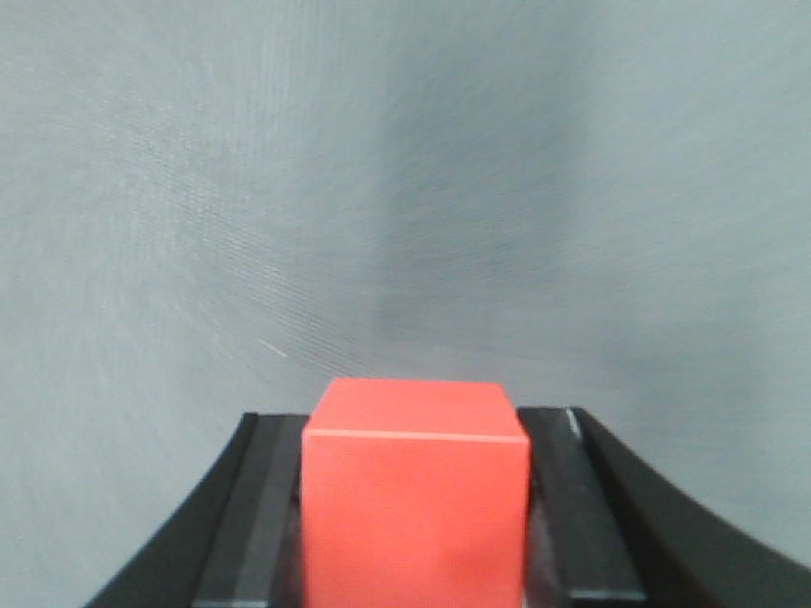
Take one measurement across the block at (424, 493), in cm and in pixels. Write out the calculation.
Real span: about 3.5 cm
Endpoints: (300, 493), (529, 493)
Span in pixels = 529 - 300 = 229 px
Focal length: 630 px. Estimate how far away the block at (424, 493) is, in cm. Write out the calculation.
Distance from the camera = focal length * real span / span in pixels = 630 * 3.5 / 229 = 9.6 cm
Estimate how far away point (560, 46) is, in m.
0.193
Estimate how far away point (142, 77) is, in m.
0.197
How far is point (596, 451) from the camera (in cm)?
9.8
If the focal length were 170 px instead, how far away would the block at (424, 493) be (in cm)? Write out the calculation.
Distance from the camera = focal length * real span / span in pixels = 170 * 3.5 / 229 = 2.6 cm
